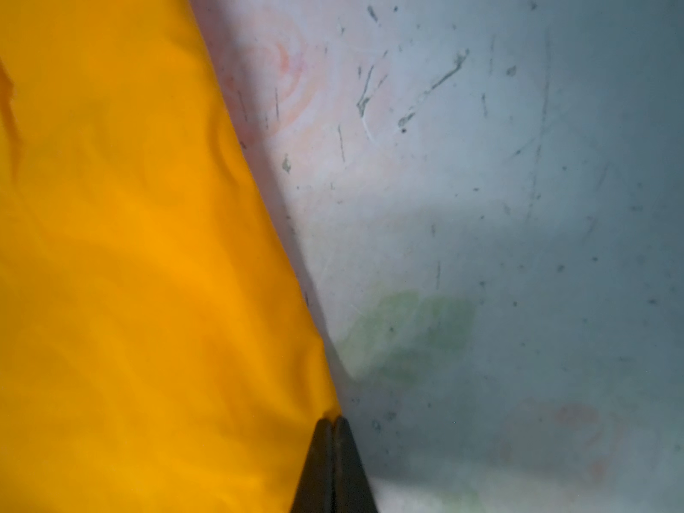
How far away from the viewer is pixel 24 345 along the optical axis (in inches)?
3.82

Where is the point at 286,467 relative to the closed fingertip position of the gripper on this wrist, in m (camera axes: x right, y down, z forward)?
(-0.013, 0.012, 0.000)

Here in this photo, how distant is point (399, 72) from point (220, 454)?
12.8 cm

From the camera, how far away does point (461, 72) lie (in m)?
0.09

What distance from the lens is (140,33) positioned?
0.08 m

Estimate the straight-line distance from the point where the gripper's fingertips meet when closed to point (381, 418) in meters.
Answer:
0.02

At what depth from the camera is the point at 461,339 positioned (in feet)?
0.31

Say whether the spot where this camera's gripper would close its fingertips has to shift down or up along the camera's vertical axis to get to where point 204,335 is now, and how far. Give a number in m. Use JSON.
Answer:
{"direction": "up", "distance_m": 0.029}

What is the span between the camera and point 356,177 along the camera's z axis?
0.302 feet

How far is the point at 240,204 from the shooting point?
88 millimetres

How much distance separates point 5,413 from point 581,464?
0.20 metres

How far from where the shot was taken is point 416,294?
9.3 cm

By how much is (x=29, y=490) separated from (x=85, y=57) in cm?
14.5

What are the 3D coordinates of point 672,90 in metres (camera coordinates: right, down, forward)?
(0.092, -0.044, 0.087)

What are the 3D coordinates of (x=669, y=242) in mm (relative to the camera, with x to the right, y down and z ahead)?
(96, -4, 90)

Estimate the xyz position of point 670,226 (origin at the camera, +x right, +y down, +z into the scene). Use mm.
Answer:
(95, -8, 89)

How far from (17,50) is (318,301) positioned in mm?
119

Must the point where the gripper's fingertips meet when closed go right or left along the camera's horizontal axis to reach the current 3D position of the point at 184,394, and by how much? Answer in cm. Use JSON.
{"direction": "left", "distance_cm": 4.7}

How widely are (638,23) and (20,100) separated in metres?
0.18

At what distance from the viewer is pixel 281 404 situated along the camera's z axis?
0.09 meters

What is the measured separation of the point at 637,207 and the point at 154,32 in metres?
0.15

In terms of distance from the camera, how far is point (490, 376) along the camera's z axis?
0.09 metres
